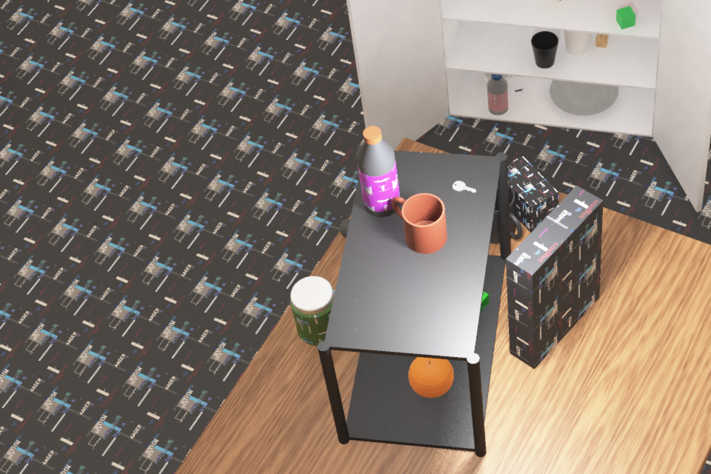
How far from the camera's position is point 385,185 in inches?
101.73

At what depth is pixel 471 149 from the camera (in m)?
4.344

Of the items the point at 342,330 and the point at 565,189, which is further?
the point at 565,189

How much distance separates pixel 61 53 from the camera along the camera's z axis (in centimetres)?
476.0

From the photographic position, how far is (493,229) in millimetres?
2934

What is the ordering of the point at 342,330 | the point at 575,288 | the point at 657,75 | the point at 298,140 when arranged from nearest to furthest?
1. the point at 342,330
2. the point at 575,288
3. the point at 657,75
4. the point at 298,140

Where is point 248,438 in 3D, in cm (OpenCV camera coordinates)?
(-19.5, 36.7, 276.2)

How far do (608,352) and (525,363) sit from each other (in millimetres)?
154

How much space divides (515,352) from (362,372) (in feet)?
0.936

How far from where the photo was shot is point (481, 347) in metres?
2.817

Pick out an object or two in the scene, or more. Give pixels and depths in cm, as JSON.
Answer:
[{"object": "key", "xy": [462, 187], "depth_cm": 266.5}, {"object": "box", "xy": [554, 276], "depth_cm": 263.4}]

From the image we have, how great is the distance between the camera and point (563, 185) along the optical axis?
4.230 meters

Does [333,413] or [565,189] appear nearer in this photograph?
[333,413]

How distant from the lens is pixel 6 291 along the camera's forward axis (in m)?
4.210

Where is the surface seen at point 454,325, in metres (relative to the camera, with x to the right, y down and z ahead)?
(0.163, 0.145, 2.495)

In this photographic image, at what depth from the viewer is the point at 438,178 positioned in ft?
8.819

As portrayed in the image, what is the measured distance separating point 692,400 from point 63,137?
2.422m

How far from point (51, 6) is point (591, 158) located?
1834 mm
